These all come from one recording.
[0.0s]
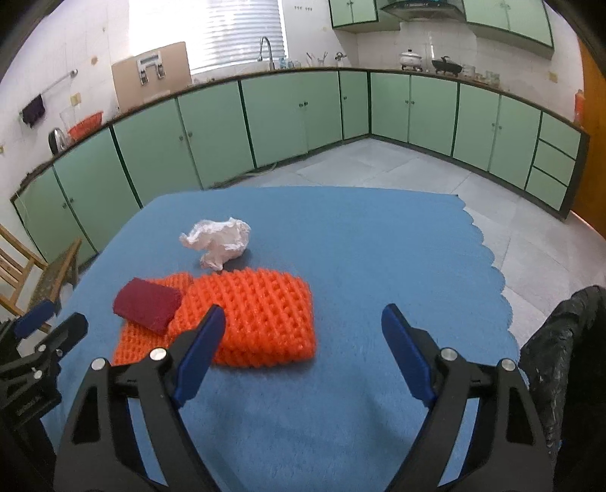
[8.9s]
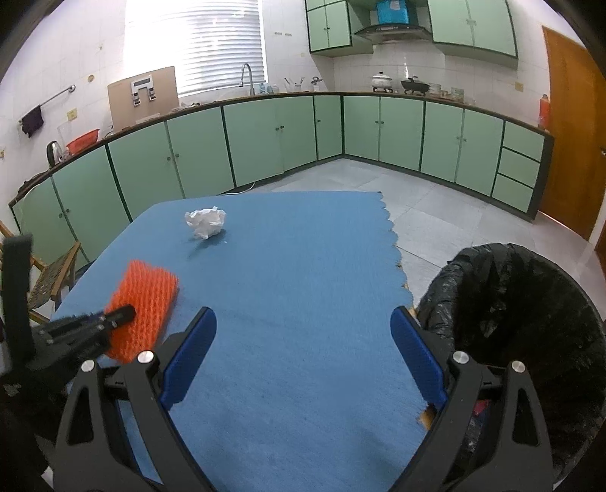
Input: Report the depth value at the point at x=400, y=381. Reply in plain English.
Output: The point at x=400, y=381 appears at a camera distance of 154 mm.
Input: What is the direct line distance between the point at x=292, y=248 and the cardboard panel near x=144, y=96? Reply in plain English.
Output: As the crow flies, the point at x=292, y=248 to the cardboard panel near x=144, y=96 is 1727 mm.
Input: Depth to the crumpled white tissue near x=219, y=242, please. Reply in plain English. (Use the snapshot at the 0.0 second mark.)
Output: The camera sees the crumpled white tissue near x=219, y=242 at a depth of 201 mm.
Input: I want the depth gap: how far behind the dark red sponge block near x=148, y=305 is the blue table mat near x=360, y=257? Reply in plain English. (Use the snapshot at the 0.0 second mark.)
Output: The camera's distance to the blue table mat near x=360, y=257 is greater than its distance to the dark red sponge block near x=148, y=305 by 56 mm.
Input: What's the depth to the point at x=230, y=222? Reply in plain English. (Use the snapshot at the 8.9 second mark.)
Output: From the lens, the point at x=230, y=222 is about 389 mm away.
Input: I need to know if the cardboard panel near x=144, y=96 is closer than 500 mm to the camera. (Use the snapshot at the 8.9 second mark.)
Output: no
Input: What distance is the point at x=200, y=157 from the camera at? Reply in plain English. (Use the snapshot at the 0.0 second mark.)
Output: The distance between the camera and the point at x=200, y=157 comes out to 1313 mm.
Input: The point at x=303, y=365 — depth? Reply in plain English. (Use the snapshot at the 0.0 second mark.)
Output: The z-distance from the camera to the point at x=303, y=365 is 148 mm.
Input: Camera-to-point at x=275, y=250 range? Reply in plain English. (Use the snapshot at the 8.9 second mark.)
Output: Looking through the camera, the point at x=275, y=250 is about 313 mm away.
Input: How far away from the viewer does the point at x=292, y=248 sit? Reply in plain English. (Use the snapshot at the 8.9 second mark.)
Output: The range from the camera to the point at x=292, y=248 is 313 mm.
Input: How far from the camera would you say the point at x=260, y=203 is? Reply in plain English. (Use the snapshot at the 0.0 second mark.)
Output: The point at x=260, y=203 is at a depth of 320 mm.
